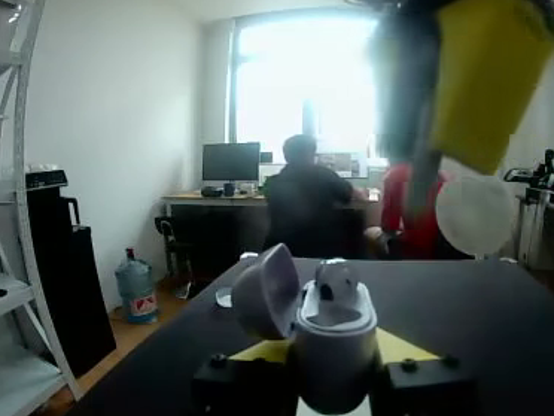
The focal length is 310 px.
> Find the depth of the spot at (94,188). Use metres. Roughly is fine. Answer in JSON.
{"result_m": 1.9}
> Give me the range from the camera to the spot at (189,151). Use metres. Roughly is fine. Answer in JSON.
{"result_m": 2.9}
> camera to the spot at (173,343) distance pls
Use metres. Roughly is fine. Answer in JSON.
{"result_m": 0.4}
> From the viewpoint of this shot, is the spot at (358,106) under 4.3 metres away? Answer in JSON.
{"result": true}
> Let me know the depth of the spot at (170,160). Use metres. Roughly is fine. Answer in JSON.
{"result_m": 2.7}
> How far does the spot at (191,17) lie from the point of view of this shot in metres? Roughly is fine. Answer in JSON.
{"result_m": 2.6}
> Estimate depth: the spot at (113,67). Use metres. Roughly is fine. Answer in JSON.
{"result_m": 1.9}
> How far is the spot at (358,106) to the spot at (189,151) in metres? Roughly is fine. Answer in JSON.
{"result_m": 1.6}
